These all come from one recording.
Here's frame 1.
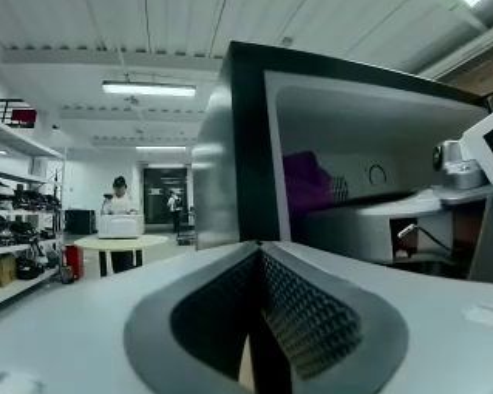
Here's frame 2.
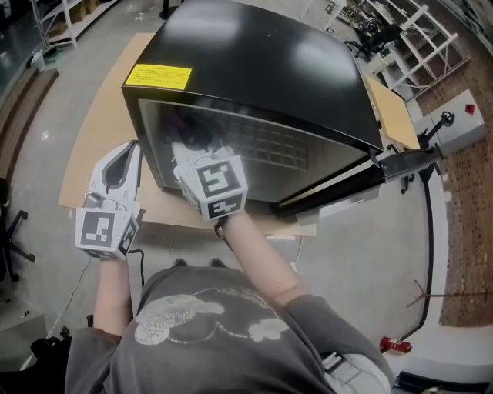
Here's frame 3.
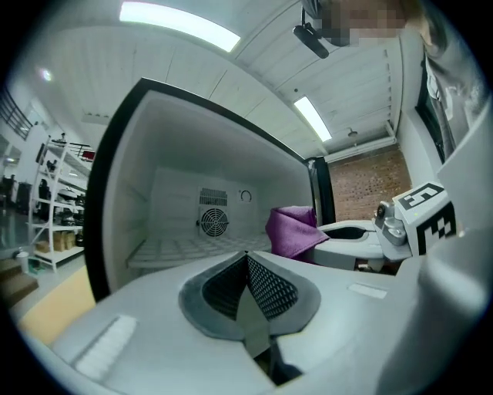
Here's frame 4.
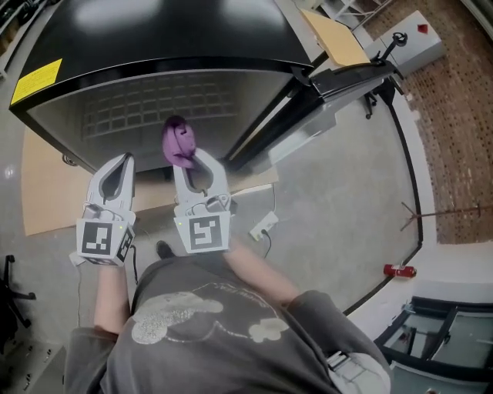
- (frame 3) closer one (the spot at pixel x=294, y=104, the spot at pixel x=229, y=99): The spot at pixel x=294, y=104.
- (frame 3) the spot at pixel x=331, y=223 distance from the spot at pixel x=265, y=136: 26.2 centimetres.
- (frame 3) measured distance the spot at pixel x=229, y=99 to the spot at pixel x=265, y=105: 58.5 centimetres.
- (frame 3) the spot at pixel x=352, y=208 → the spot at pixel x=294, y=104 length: 268.9 centimetres.
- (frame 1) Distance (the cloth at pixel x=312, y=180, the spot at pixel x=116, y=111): 429.8 centimetres.
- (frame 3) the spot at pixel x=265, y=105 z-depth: 163.1 centimetres.
